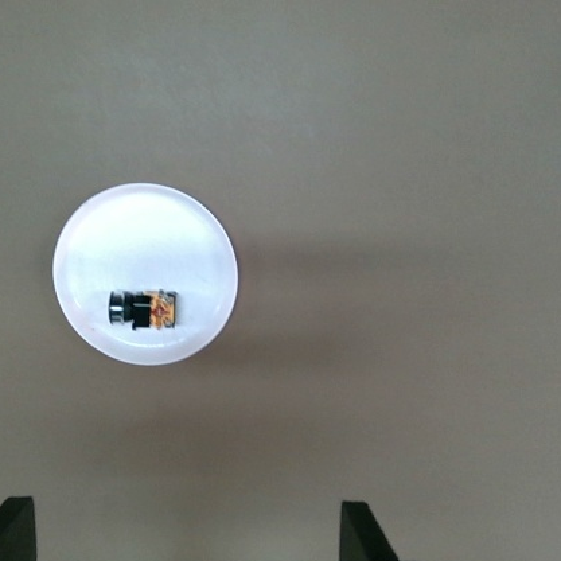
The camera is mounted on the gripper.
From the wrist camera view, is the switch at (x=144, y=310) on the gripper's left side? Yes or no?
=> Yes.
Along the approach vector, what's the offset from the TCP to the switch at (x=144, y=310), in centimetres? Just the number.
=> 36.1
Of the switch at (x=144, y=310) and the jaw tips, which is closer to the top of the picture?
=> The switch at (x=144, y=310).
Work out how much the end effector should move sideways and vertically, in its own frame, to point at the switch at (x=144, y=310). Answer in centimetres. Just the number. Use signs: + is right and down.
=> (-6.7, -3.3)
